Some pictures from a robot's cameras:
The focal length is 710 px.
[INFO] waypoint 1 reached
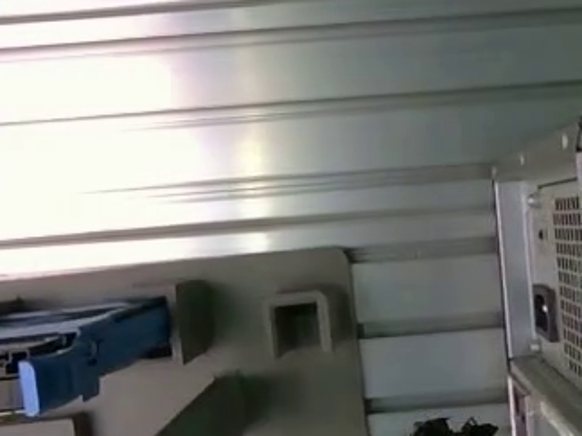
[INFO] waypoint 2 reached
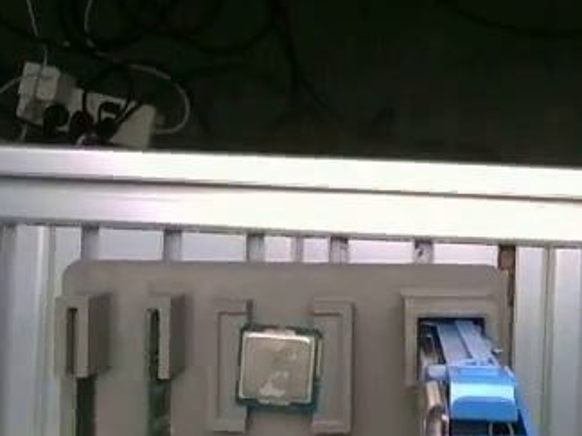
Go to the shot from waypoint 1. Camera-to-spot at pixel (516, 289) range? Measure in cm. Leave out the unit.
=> 34.9
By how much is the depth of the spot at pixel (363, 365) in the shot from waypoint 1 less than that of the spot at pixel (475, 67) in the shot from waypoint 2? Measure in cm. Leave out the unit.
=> 75.2
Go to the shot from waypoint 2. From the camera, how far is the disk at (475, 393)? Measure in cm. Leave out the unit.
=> 18.0
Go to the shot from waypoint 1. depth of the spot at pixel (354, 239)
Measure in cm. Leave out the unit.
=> 37.2
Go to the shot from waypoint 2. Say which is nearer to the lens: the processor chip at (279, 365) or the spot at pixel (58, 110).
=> processor chip at (279, 365)
